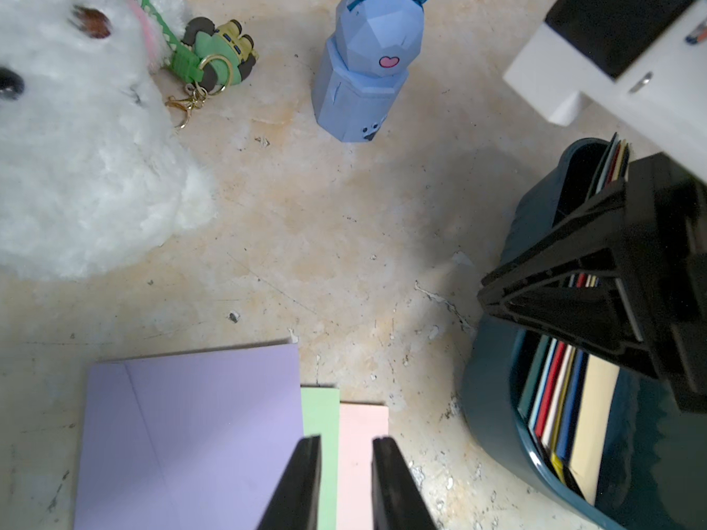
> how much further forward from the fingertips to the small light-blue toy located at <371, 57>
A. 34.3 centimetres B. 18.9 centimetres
B.
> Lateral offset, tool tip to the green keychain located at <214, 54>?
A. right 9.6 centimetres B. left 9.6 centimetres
B.
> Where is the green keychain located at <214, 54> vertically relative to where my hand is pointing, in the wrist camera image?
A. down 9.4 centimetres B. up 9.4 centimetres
B.
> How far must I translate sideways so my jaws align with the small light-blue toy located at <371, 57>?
right 1.3 centimetres
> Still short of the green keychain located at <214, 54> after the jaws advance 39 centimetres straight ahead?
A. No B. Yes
A.
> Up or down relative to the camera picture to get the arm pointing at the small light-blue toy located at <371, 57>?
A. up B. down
A.
